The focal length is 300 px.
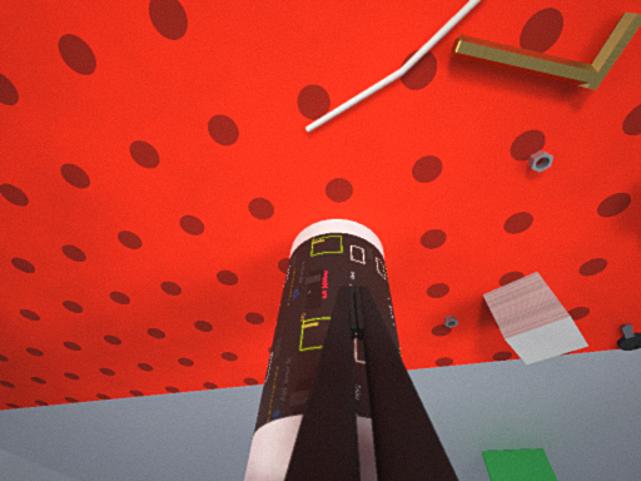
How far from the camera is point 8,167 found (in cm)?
19.0

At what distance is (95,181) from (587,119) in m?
0.287

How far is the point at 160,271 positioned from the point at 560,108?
0.924ft

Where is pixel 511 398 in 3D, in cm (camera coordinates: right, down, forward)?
(122.1, 101.3, 191.3)

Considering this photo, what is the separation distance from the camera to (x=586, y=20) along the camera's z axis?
13.1cm

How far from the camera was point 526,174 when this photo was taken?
6.89 inches

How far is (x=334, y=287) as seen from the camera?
0.500 feet

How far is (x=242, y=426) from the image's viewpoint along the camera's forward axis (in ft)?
7.954

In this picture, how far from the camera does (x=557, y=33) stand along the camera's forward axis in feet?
0.439

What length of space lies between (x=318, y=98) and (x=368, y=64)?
1.14 inches

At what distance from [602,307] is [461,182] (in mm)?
177

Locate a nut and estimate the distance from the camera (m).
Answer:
(543, 163), 0.168 m

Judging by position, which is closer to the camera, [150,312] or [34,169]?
[34,169]

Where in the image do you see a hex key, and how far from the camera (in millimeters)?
(547,62), 134 millimeters

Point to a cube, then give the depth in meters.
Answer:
[533, 320], 0.201 meters

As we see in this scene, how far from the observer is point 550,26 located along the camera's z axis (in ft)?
0.435

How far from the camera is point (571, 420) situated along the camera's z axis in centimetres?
205.0

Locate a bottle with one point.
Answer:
[302, 335]

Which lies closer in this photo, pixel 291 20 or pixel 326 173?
pixel 291 20

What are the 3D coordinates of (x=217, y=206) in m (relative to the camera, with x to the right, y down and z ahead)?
(-0.069, -0.023, 0.200)

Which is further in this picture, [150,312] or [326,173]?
[150,312]
